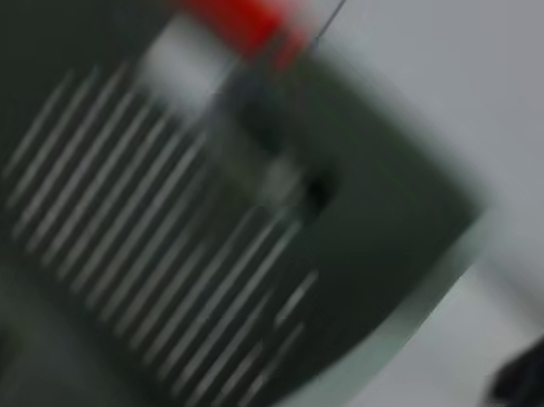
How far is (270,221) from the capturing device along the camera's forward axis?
47.3cm

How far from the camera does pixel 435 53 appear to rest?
0.95m

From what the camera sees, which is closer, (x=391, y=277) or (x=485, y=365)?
(x=391, y=277)

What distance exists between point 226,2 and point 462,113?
51.9 cm

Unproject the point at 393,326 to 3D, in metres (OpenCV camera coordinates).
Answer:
(0.042, 0.043, 0.370)

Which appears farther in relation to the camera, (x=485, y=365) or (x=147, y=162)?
(x=485, y=365)

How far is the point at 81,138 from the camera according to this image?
0.50 m

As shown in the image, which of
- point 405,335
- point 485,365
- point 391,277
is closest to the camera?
point 405,335

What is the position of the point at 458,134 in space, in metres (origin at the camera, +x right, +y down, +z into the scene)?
(0.168, -0.062, 0.958)

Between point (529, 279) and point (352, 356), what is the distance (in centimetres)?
63.5

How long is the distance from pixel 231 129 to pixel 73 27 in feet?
0.28

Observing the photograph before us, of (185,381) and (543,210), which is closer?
(185,381)

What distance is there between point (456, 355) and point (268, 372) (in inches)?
15.17

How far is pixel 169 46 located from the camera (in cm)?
48.2

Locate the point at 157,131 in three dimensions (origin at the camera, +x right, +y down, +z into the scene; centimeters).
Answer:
(-5.2, -3.3, 48.9)

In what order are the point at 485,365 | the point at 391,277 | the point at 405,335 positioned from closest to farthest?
the point at 405,335
the point at 391,277
the point at 485,365

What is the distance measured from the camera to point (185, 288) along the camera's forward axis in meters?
0.49

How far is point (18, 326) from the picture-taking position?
524 mm

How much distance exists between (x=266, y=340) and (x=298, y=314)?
20 mm

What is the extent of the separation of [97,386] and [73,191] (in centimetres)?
9.4

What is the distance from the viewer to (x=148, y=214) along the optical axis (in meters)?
0.49

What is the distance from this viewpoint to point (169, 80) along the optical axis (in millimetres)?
484

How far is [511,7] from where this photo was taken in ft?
3.02
